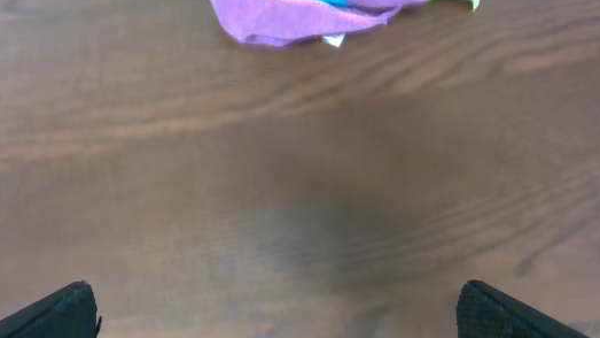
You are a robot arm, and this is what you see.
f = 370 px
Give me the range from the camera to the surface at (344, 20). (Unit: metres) 0.368 metres
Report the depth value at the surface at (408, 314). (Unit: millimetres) 263 millimetres
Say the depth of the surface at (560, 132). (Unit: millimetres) 335 millimetres
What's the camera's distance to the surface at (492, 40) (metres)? 0.389 metres
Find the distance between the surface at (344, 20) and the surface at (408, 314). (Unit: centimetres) 26.9 centimetres
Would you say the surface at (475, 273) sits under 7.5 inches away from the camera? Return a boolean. false
